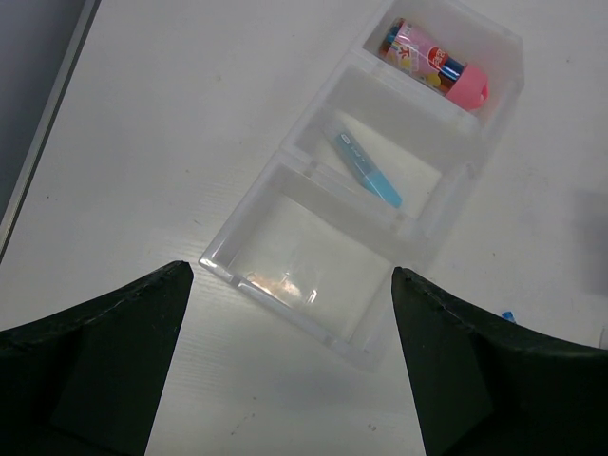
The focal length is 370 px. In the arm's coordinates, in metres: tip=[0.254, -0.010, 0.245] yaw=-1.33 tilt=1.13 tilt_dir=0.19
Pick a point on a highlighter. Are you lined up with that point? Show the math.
Highlighter: pixel (368, 170)
Where the gripper would land, going straight down: (275, 299)
Offset right in the picture ~ 0.096 m
Offset up in the picture ~ 0.138 m
Picture right, in the arm's axes = (cos(yaw), sin(yaw)) = (cos(-1.33), sin(-1.33)) = (0.238, -0.971)
Picture up, in the arm's axes = (-sin(yaw), cos(yaw)) = (0.971, 0.238)
Move = offset right * picture right + offset up * picture up = 0.096 * (0.238, -0.971) + 0.138 * (0.971, 0.238) = (0.157, -0.060) m
Goal = tip + move = (0.254, -0.010) + (0.157, -0.060) = (0.411, -0.070) m
Length of the move = sqrt(0.157**2 + (-0.060)**2) = 0.168 m
Lined up (within 0.02 m)? 0.168 >= 0.02, so no
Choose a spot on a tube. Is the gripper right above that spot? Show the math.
Tube: pixel (436, 65)
Where the gripper would land, going straight down: (275, 299)
Offset right in the picture ~ 0.168 m
Offset up in the picture ~ 0.252 m
Picture right, in the arm's axes = (cos(yaw), sin(yaw)) = (cos(-1.33), sin(-1.33)) = (0.238, -0.971)
Picture up, in the arm's axes = (-sin(yaw), cos(yaw)) = (0.971, 0.238)
Move = offset right * picture right + offset up * picture up = 0.168 * (0.238, -0.971) + 0.252 * (0.971, 0.238) = (0.285, -0.103) m
Goal = tip + move = (0.254, -0.010) + (0.285, -0.103) = (0.539, -0.113) m
Length of the move = sqrt(0.285**2 + (-0.103)**2) = 0.303 m
Lined up (within 0.02 m)? 0.303 >= 0.02, so no
